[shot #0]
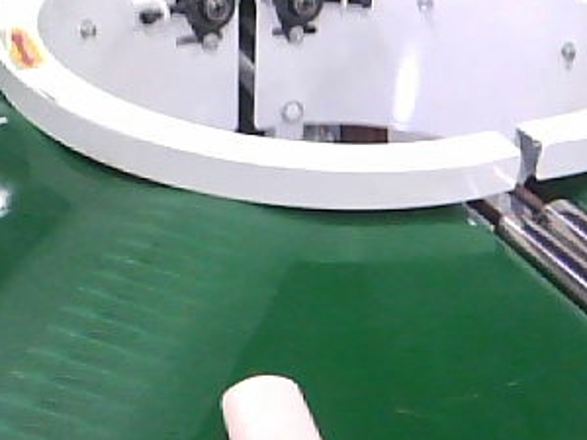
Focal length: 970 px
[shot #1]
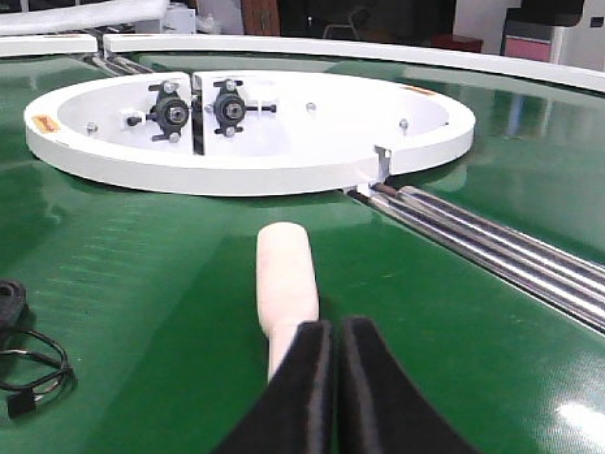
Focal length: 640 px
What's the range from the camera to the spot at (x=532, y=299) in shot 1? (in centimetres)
About 51.4 centimetres.
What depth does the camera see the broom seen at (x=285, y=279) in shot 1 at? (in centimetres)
About 41.5 centimetres.
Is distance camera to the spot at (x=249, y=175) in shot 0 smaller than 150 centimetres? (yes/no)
Yes.
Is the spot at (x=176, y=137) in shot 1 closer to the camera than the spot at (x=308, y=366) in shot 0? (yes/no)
No.
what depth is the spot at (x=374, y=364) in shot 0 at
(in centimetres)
About 55.9 centimetres.
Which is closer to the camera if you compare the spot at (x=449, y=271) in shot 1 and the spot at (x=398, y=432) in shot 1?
The spot at (x=398, y=432) in shot 1.
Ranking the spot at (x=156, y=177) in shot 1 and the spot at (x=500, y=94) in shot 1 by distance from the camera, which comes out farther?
The spot at (x=500, y=94) in shot 1.
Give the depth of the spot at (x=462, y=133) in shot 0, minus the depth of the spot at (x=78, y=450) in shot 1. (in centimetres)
84.3 centimetres.
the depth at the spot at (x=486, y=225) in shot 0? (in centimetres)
About 70.3 centimetres.
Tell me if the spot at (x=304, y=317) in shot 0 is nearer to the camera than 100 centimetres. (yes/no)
Yes.
